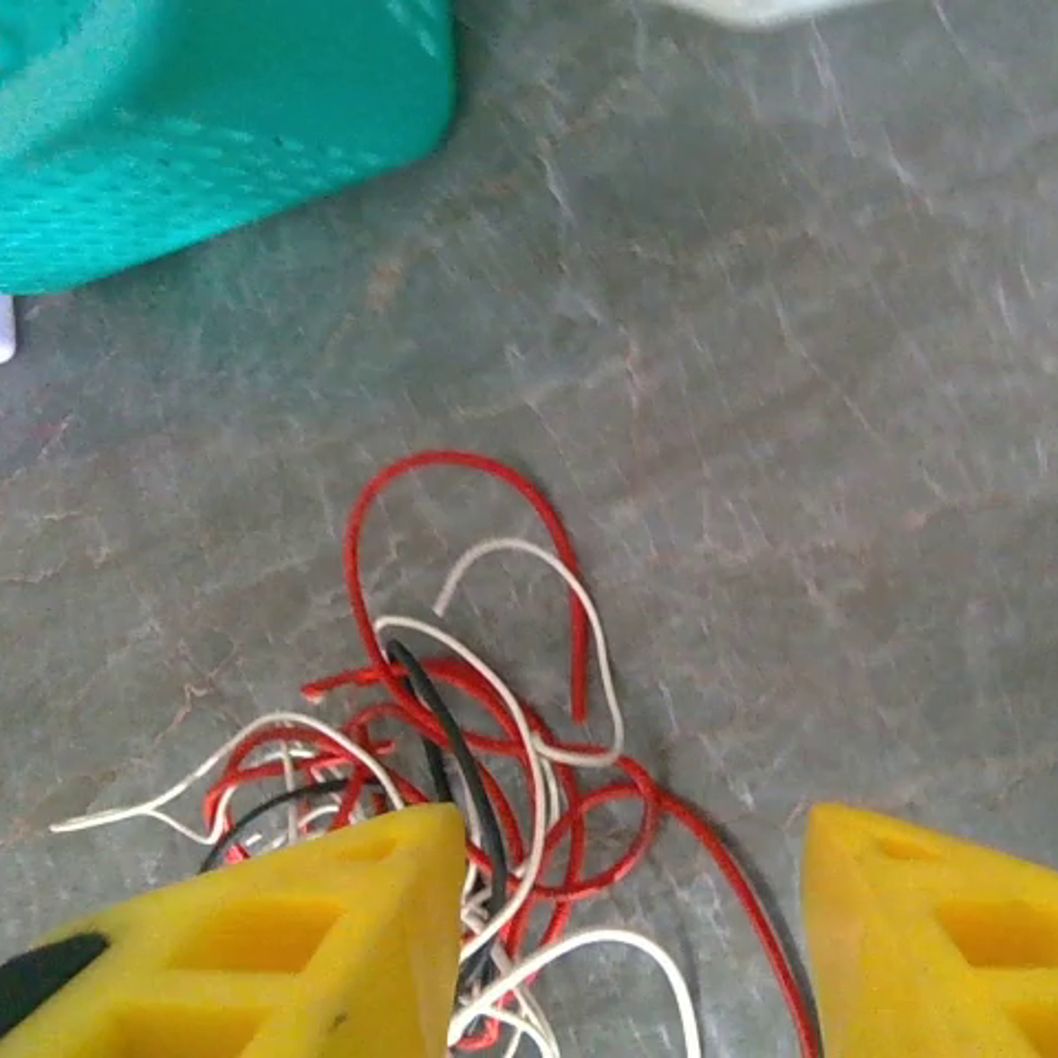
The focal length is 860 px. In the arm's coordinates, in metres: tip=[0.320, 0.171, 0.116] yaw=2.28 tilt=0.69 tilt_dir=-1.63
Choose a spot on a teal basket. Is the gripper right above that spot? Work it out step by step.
Teal basket: at (219, 137)
Spot straight below the gripper: (878, 694)
Error right in the image ≈ -0.117 m
Error up in the image ≈ 0.117 m
Image right, in the arm's axes = (cos(yaw), sin(yaw)) = (cos(2.28), sin(2.28)) = (-0.651, 0.759)
Image up, in the arm's axes = (-sin(yaw), cos(yaw)) = (-0.759, -0.651)
Move = error right × image right + error up × image up = -0.117 × (-0.651, 0.759) + 0.117 × (-0.759, -0.651) = (-0.013, -0.165) m
Goal = tip + move = (0.320, 0.171) + (-0.013, -0.165) = (0.307, 0.006) m
Distance to move = √((-0.013)² + (-0.165)²) = 0.166 m
Lined up (within 0.02 m)? 0.166 ≥ 0.02, so no
